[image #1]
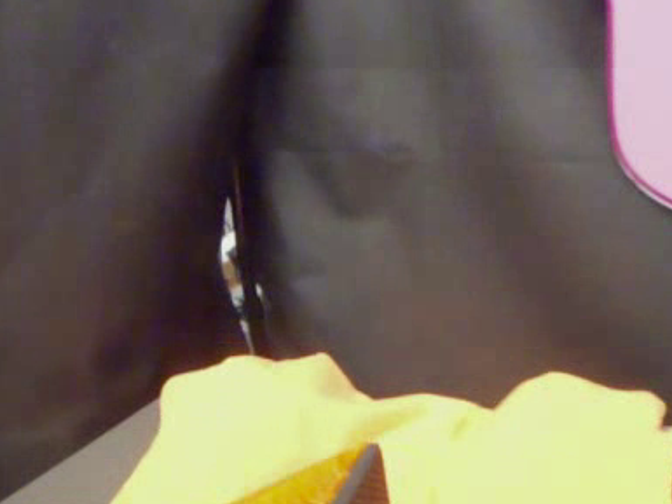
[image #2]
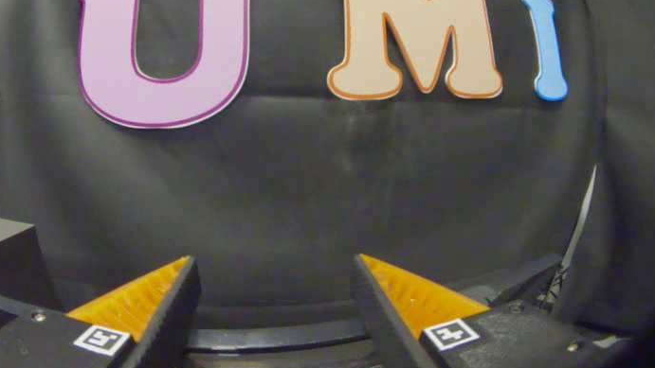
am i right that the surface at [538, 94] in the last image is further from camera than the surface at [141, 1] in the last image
Yes

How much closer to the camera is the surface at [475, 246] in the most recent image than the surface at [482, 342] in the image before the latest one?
0.140 m

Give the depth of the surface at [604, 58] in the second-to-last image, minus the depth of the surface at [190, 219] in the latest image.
0.125 m

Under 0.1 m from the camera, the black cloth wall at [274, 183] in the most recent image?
No

